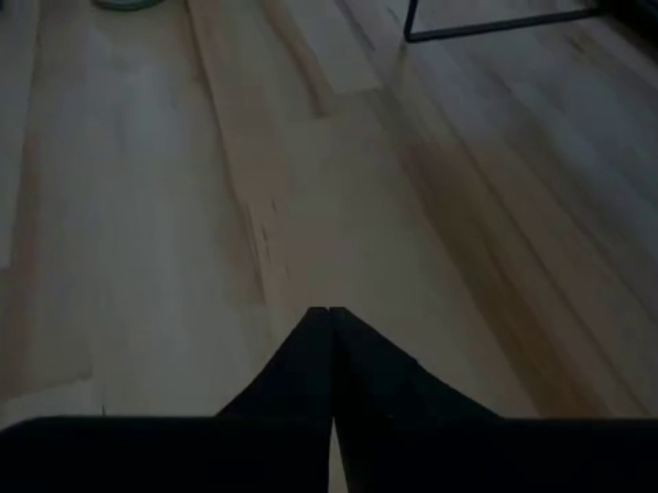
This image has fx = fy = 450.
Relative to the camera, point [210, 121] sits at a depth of 32.1 cm.
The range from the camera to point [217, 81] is 34.8 cm.
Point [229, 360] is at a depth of 22.0 cm.
